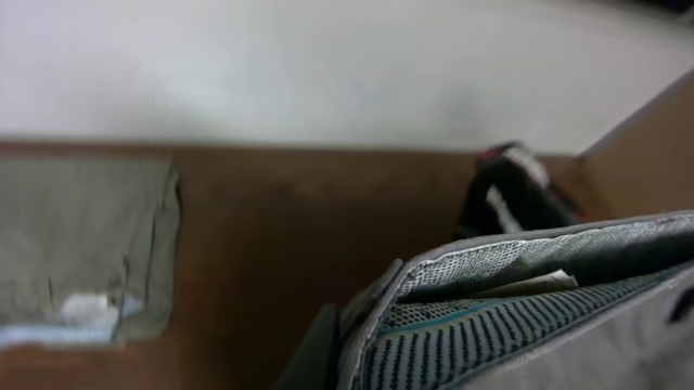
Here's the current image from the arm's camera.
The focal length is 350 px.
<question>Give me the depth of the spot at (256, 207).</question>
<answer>Around 25.1 inches</answer>
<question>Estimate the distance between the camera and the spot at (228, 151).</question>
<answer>Around 26.9 inches</answer>
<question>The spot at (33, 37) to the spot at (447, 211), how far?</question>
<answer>Around 29.0 inches</answer>
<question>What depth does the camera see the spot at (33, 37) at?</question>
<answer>Around 17.2 inches</answer>
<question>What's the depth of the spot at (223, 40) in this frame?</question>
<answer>Around 19.6 inches</answer>
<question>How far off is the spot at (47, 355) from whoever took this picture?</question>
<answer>Around 16.9 inches</answer>
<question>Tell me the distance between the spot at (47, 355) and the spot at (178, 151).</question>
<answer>Around 14.1 inches</answer>
